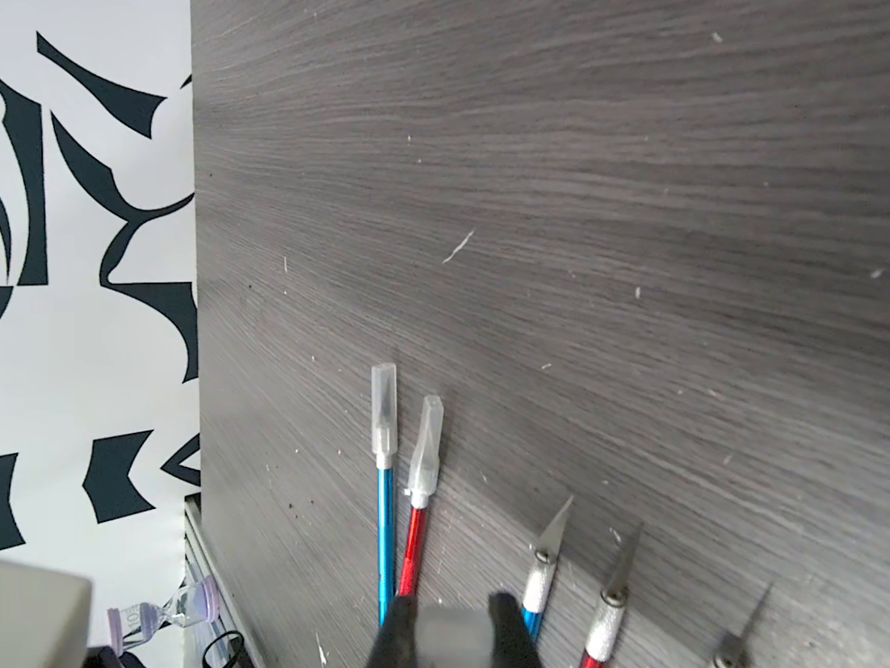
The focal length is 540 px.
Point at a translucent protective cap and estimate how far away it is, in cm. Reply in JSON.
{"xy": [426, 455], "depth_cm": 23.6}
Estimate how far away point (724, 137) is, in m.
0.134
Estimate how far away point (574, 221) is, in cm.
17.2
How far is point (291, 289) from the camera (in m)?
0.358
